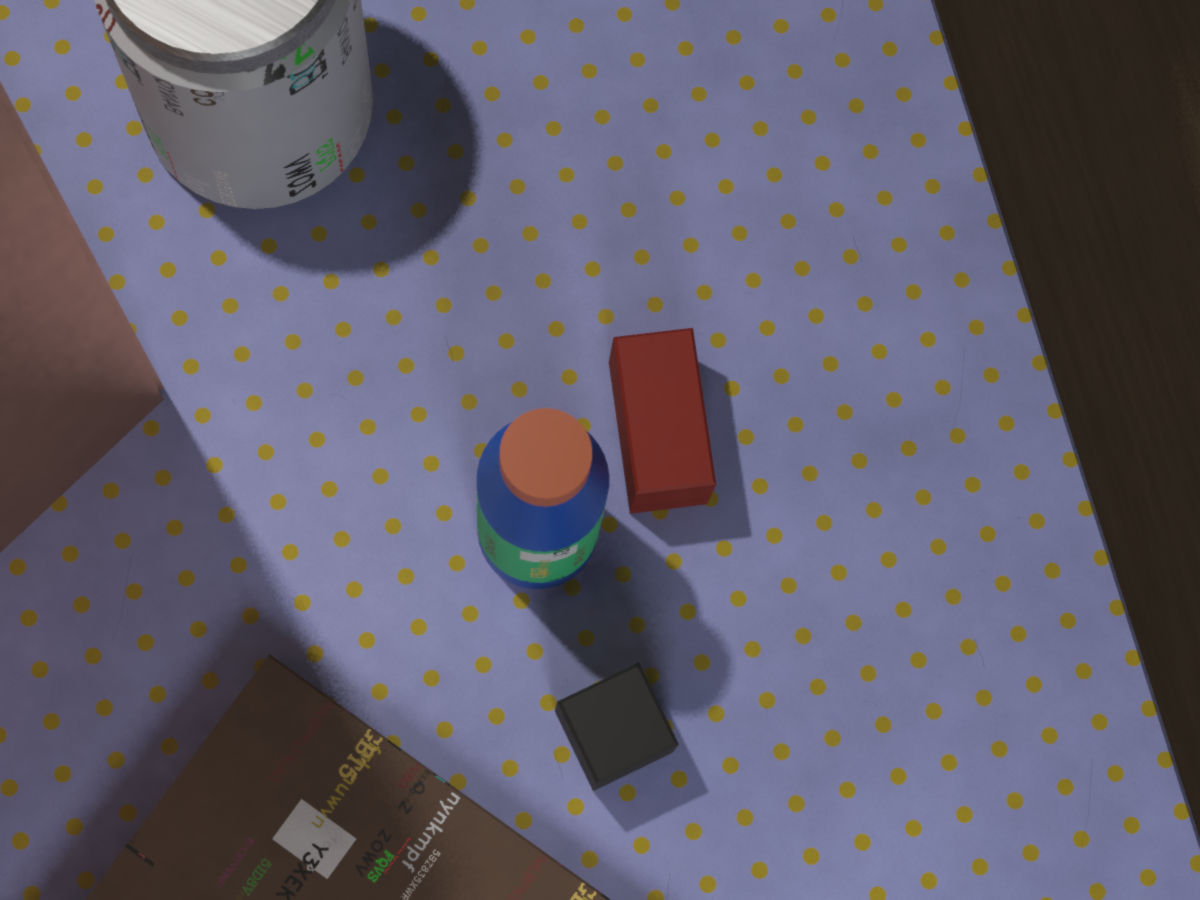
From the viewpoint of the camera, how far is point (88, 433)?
85.7cm

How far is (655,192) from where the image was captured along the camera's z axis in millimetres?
925

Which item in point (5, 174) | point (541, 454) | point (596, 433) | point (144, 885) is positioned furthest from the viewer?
point (596, 433)

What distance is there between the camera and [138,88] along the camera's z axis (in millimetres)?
825

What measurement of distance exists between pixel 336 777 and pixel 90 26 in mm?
313

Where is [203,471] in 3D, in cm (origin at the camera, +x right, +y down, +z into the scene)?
(-15.0, 0.8, 89.2)

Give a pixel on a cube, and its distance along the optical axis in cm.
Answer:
[616,726], 84.5 cm

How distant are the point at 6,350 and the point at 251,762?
199 millimetres

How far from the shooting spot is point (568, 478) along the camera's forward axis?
0.764 m

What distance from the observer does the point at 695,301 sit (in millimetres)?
916

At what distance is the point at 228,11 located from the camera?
77.7 cm

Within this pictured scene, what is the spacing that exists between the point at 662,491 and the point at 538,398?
0.238 feet

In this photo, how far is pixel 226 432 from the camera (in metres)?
0.896

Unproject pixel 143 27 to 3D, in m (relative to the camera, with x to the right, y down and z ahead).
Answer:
(-0.150, -0.138, 0.774)

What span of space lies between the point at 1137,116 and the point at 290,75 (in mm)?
967

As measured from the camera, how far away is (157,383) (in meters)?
0.889

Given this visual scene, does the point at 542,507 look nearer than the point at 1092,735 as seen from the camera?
Yes

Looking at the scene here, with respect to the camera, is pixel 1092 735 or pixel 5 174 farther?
pixel 1092 735
